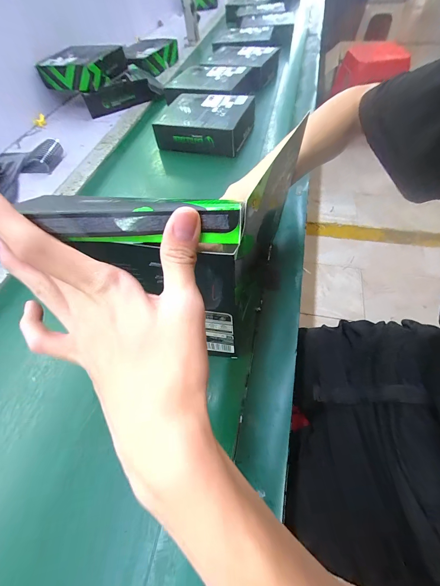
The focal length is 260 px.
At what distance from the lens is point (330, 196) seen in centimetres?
143.1

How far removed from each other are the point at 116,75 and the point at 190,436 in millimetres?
898

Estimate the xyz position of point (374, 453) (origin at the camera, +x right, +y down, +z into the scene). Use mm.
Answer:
(241, 250, 400)

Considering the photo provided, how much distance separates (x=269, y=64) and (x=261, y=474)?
0.94 m

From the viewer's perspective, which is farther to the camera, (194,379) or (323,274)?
(323,274)

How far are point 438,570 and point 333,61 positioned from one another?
7.676ft

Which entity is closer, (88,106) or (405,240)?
(88,106)

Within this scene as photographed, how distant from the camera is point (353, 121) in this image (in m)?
0.33

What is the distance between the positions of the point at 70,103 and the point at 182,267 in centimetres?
88.2

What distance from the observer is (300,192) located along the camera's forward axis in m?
0.46

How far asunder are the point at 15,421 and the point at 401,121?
1.801ft

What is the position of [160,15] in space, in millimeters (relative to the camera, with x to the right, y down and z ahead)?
(-280, -1312, 1211)

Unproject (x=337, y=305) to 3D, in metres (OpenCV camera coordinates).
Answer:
(0.528, 0.054, 1.148)

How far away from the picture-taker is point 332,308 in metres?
1.14

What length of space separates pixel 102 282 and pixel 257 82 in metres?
0.80

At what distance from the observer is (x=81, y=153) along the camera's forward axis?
0.63 metres

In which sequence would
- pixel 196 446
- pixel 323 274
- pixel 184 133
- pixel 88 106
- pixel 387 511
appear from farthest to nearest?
pixel 323 274 → pixel 88 106 → pixel 184 133 → pixel 387 511 → pixel 196 446

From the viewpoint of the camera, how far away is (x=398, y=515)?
351 millimetres

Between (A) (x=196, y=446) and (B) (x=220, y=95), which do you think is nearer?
(A) (x=196, y=446)

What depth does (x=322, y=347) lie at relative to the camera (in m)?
0.48

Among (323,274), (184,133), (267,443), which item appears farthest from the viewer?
(323,274)

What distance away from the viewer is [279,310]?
0.34 meters

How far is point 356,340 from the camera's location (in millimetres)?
456
